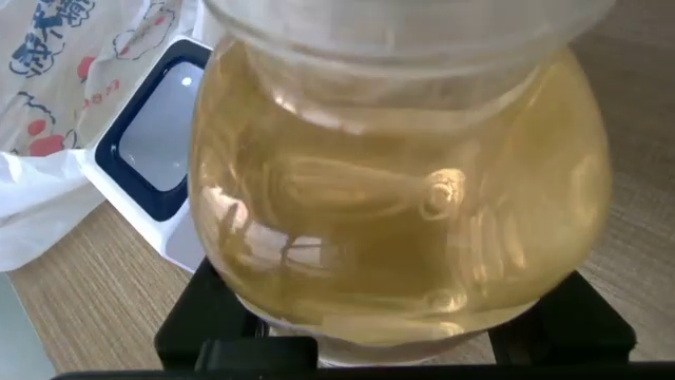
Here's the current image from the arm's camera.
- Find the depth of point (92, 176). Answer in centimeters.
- 20.1 centimeters
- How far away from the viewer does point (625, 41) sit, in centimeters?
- 20.8 centimeters
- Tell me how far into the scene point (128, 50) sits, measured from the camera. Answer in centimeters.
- 34.5 centimeters
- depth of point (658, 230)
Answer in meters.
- 0.158 meters
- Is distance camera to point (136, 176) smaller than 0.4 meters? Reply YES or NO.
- YES
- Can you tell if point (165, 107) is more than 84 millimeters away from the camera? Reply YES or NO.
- YES
